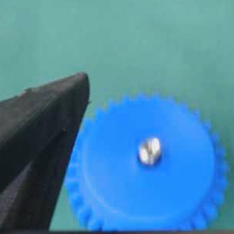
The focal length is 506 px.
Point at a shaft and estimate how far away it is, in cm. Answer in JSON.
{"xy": [149, 151], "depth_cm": 26.1}
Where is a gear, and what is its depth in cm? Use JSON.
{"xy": [113, 180], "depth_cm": 25.5}
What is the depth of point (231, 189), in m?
0.303
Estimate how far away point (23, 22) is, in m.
0.344
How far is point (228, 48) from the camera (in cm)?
34.7
